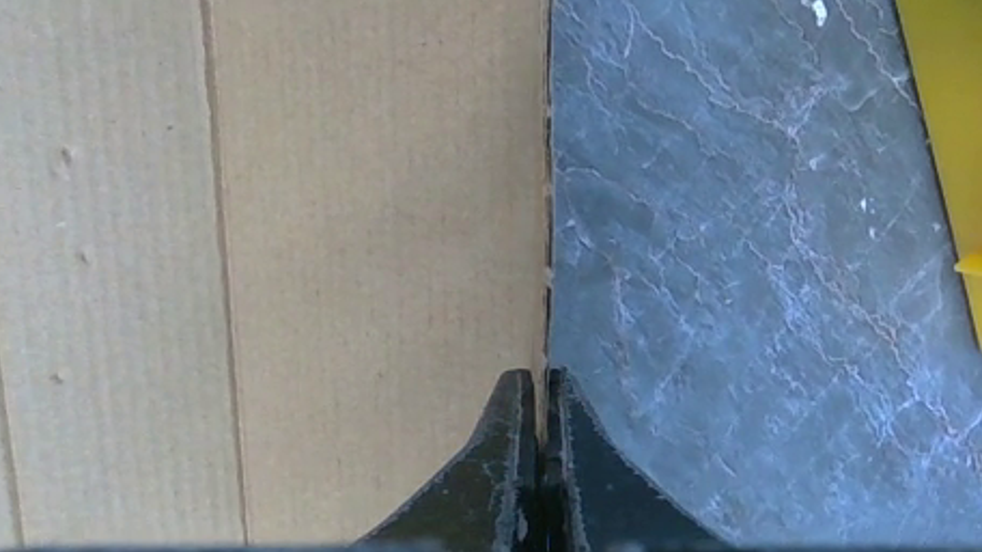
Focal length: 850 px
Relative to where the hand is now, is the cardboard @ column 207, row 29 left or right?
Answer: left
How much reach is still needed along the approach axis to get level with the cardboard @ column 207, row 29?
Answer: 87 millimetres
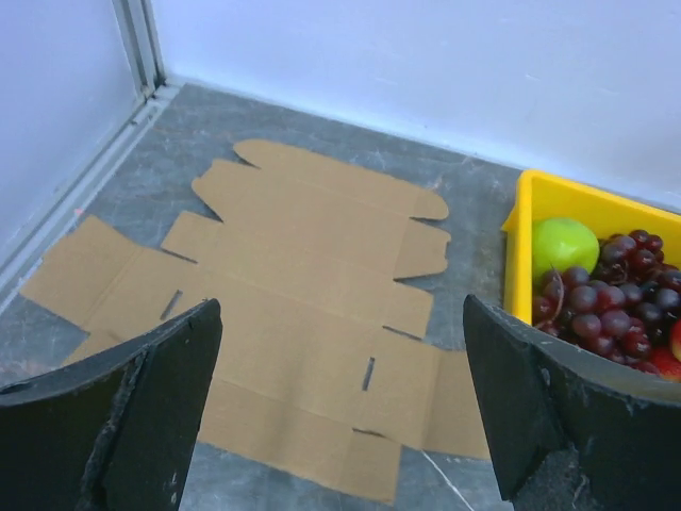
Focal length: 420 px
Relative to where the hand is now, is the cardboard @ column 320, row 394 left or right?
Answer: left
How much reach is still needed along the approach axis to get level with the cardboard @ column 320, row 394?
Answer: 47 millimetres
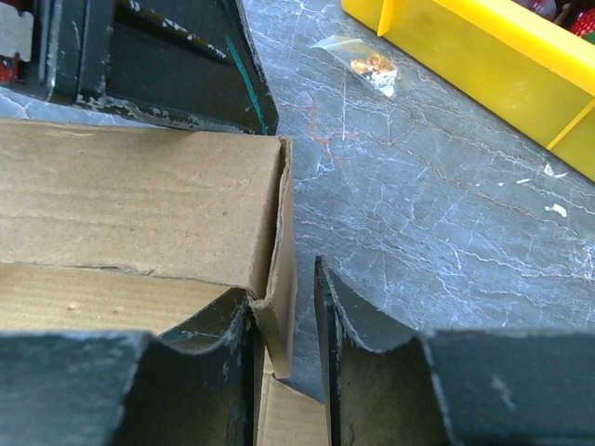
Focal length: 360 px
Relative to where the hand is now, is the box @ column 522, row 65 left or right?
Answer: right
How much reach is still needed along the approach axis to get level with the box @ column 522, row 65?
Answer: 94 millimetres
